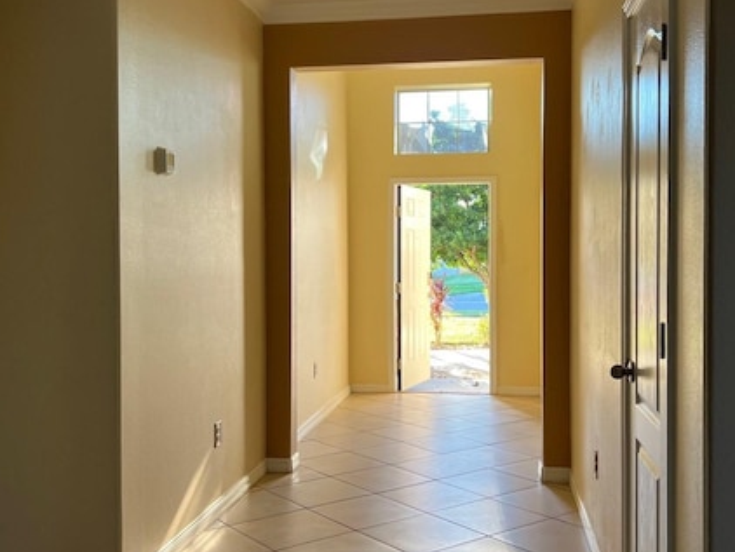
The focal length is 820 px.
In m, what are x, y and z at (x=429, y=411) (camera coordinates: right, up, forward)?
(0.49, -1.07, 6.45)

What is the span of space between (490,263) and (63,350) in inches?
185

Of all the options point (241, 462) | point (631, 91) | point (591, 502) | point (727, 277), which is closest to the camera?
point (727, 277)

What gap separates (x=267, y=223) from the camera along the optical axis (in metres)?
4.72

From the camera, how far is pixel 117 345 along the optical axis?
114 inches

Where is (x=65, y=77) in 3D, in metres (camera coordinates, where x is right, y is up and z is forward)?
(-1.05, 0.69, 2.89)

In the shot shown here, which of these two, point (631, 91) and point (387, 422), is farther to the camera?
point (387, 422)

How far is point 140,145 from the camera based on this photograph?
307cm

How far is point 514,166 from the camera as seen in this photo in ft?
23.2

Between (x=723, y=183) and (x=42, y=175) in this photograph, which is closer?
(x=723, y=183)

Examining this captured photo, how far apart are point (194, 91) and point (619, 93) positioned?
6.11 feet

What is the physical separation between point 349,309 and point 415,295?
26.7 inches

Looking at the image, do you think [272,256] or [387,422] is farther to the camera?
[387,422]

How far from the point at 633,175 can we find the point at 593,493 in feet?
5.18

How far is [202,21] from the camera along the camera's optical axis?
3752mm

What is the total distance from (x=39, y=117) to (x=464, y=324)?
879cm

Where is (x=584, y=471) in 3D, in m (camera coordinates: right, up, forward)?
(1.01, -0.91, 3.79)

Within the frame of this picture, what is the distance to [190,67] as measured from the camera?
142 inches

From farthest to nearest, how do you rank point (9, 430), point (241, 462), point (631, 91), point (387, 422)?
point (387, 422), point (241, 462), point (9, 430), point (631, 91)

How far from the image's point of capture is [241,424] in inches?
170

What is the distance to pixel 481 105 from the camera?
720cm

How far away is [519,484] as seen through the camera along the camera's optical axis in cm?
446

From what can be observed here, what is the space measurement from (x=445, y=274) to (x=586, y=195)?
25.7ft
